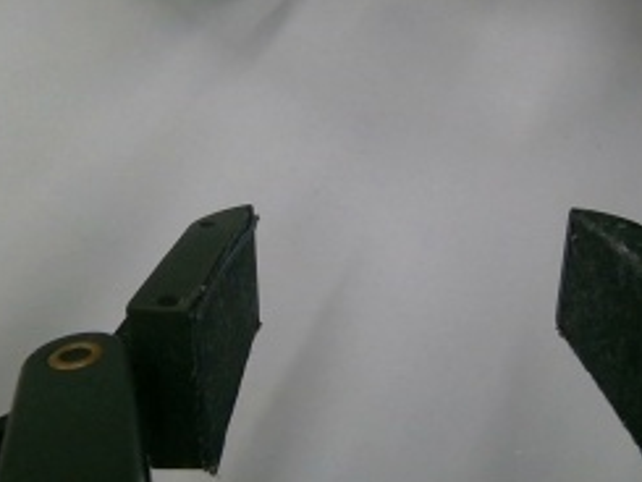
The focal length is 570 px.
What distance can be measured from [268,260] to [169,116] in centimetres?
6.2

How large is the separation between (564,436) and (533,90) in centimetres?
13.3

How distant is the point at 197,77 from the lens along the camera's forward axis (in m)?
0.205

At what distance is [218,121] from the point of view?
0.651ft

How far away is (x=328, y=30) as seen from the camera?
223 mm

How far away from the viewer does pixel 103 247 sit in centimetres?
17.4

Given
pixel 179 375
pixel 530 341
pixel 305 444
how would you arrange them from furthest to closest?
pixel 530 341
pixel 305 444
pixel 179 375

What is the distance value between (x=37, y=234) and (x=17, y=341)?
3.3 centimetres

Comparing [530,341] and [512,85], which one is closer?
[530,341]

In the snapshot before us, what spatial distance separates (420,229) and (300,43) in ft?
0.286

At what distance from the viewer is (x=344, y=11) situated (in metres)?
0.229

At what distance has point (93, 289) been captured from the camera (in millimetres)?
168

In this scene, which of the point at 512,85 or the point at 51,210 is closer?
the point at 51,210

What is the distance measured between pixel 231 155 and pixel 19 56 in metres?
0.081

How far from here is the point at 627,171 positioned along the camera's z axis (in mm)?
212

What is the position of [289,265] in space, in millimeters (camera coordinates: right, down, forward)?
(-10, 8, 179)

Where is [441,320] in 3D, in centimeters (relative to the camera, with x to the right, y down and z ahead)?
(3.8, 2.5, 17.7)

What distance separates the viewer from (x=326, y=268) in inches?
7.09

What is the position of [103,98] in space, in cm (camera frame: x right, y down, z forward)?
(-7.3, -4.8, 19.6)

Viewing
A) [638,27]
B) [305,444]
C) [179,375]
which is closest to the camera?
[179,375]

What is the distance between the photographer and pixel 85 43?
0.673ft

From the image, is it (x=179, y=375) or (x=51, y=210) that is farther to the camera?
(x=51, y=210)

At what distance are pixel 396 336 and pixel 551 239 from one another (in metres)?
0.068
